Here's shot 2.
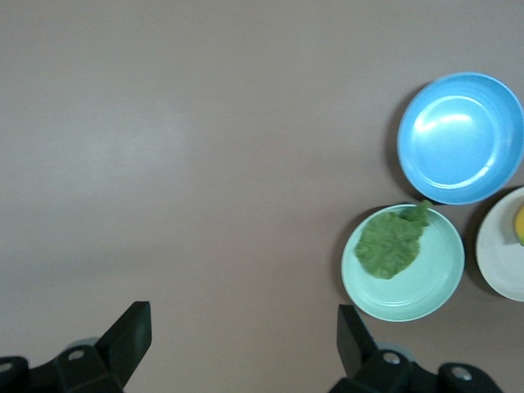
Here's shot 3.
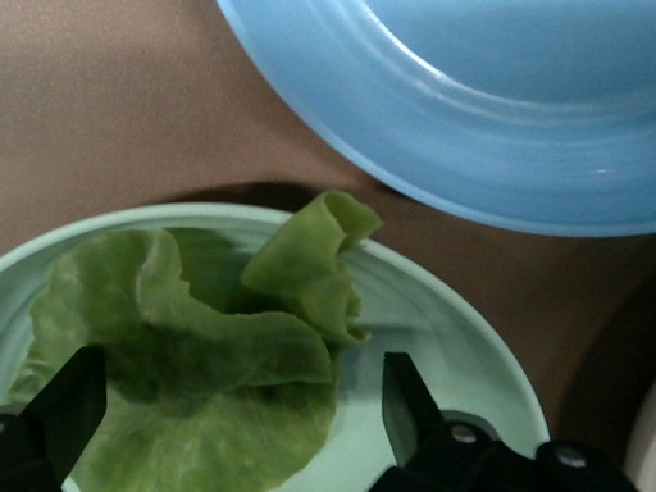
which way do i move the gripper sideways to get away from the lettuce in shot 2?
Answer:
left
